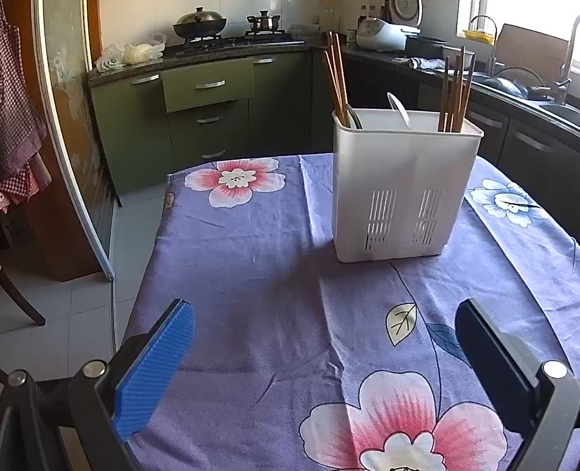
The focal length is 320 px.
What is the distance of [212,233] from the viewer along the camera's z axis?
40.1cm

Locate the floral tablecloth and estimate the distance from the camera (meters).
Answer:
(245, 290), 0.325 meters

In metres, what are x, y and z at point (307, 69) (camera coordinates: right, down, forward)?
(0.082, -0.963, 1.677)

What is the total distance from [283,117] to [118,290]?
1320 millimetres

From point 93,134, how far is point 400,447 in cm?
180.2

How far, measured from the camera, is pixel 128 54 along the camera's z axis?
1409 millimetres

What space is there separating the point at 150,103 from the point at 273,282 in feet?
4.964

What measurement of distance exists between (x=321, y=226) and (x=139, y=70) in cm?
146.8

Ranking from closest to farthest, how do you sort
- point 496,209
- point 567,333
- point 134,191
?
point 567,333 → point 496,209 → point 134,191

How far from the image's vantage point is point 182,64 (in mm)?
1384

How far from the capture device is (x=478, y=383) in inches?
8.72

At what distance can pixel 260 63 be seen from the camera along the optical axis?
1554mm

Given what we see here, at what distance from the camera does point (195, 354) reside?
0.871 feet

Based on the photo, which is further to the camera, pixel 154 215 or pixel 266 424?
pixel 154 215

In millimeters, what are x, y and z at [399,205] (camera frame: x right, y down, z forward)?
(107, -29, 299)

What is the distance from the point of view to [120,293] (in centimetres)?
124.6

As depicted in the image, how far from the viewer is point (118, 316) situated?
1148 millimetres

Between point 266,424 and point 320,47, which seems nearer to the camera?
point 266,424
